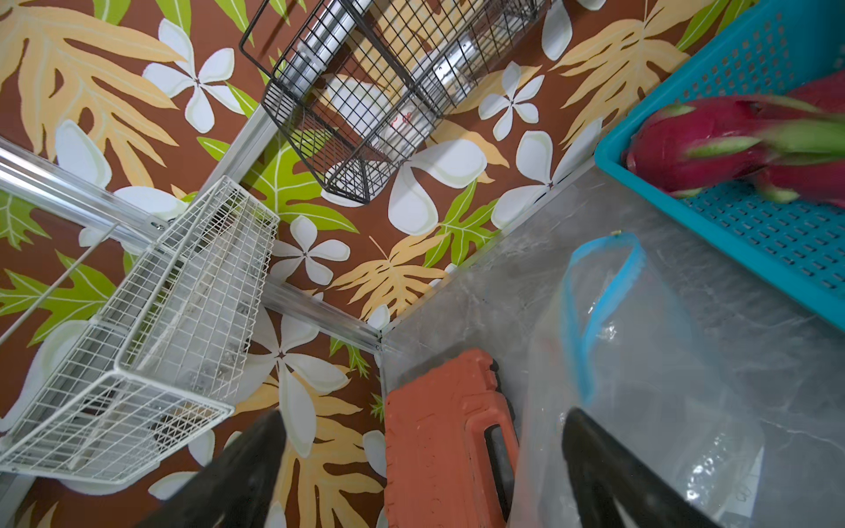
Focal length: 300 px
Does the TCP fall short of the orange case at (441, 411) after 40cm along its heading? No.
L/R offset to the orange case at (441, 411) from the tips? Give it in cm. Right 2.7cm.
